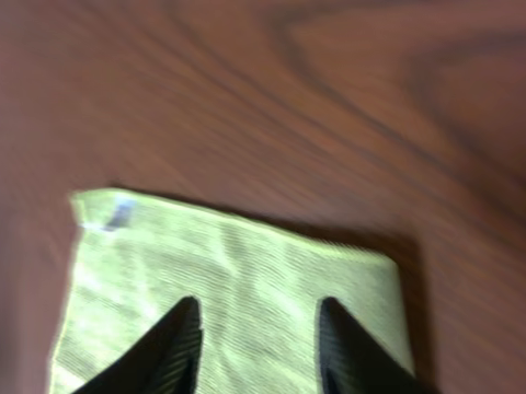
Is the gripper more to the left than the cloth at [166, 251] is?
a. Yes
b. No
b
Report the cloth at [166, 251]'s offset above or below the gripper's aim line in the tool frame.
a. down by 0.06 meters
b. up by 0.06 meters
a
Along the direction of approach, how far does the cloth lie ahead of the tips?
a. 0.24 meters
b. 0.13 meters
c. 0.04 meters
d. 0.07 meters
b
